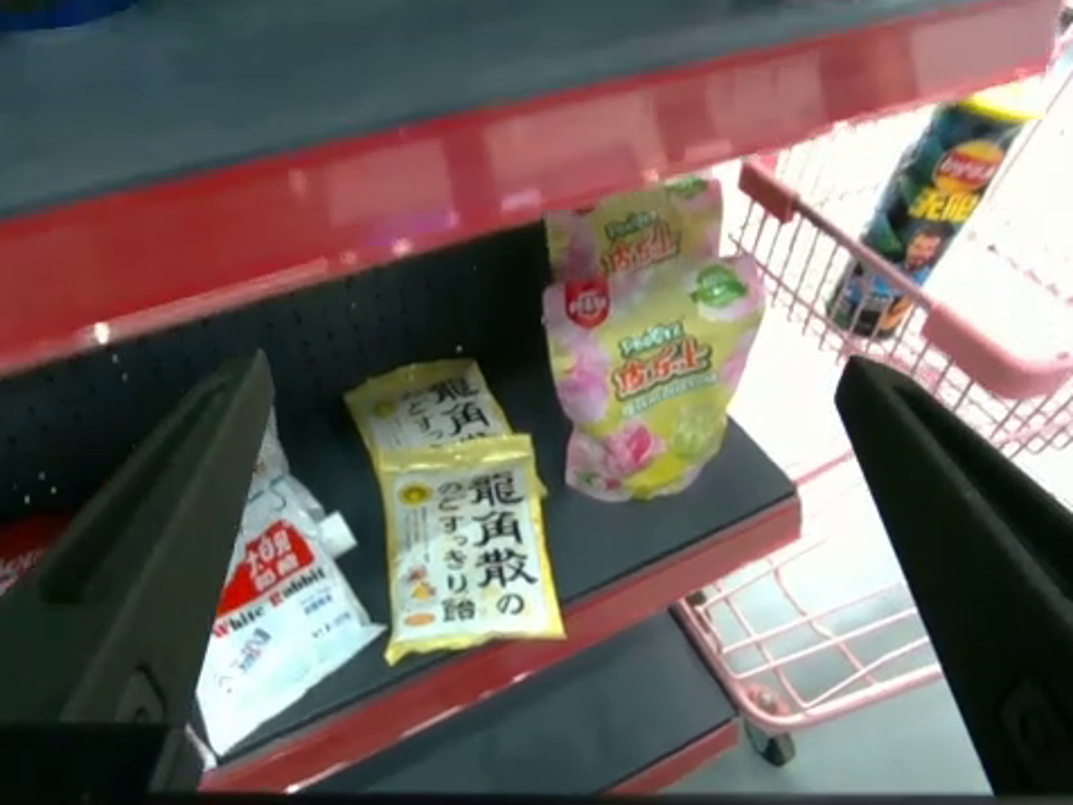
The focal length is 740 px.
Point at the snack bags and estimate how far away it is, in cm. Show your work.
Location: (470, 546)
Edges: (388, 557), (541, 534)
Size in pixels = sqrt((541 - 388)**2 + (557 - 534)**2) = 155 px
Real size ~ 12.2 cm
Distance from the camera = focal length * real size / size in pixels = 740 * 12.2 / 155 = 58.2 cm
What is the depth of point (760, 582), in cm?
117.5
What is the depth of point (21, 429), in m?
0.590
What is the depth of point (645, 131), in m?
0.273
